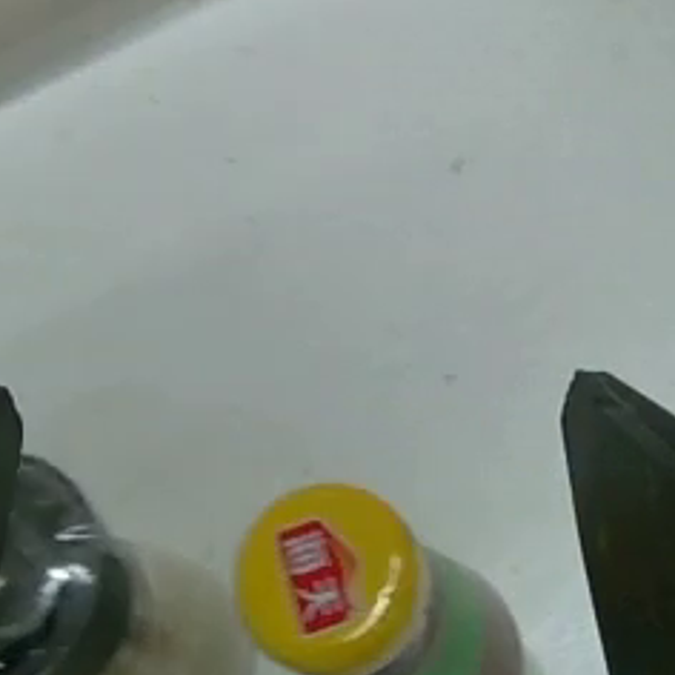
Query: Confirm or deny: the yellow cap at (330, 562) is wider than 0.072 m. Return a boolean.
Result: False
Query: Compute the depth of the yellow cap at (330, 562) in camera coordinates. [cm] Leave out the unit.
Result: 18.7
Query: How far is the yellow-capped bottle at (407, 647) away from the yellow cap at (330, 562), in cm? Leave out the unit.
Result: 2.1
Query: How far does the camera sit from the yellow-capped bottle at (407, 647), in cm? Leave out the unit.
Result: 19.1
